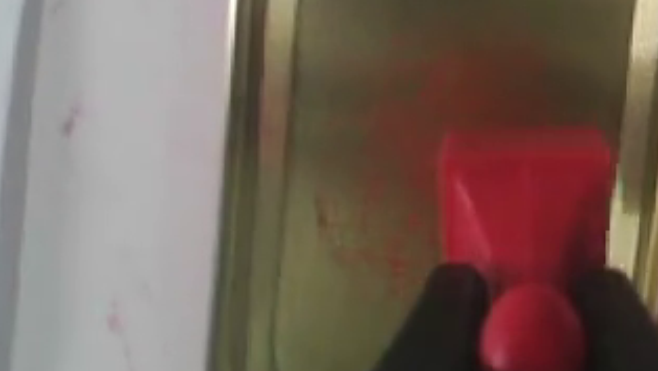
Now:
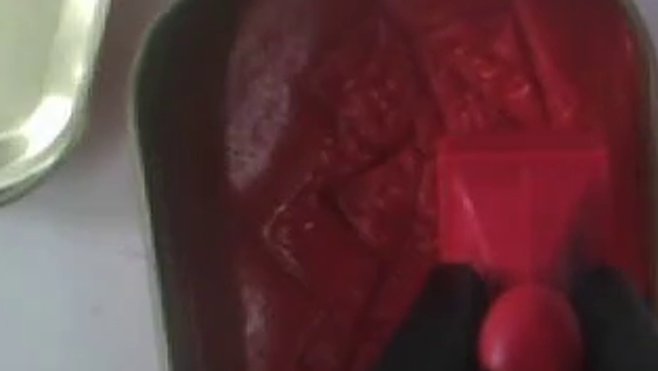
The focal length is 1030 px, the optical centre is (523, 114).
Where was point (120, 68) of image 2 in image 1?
hidden
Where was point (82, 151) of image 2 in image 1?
out of view
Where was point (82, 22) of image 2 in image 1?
hidden
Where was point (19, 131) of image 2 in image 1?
out of view
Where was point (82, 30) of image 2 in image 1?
hidden
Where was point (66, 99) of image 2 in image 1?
out of view
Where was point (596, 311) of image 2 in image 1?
on the gripper
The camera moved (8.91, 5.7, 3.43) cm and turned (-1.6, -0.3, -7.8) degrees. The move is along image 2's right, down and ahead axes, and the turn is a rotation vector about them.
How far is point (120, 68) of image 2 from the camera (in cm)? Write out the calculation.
Match in image 1: hidden, so can't triangulate
Depth by eye ≈ 17.9 cm
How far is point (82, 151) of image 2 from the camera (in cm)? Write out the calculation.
Match in image 1: out of view, so can't triangulate
Depth by eye ≈ 18.1 cm
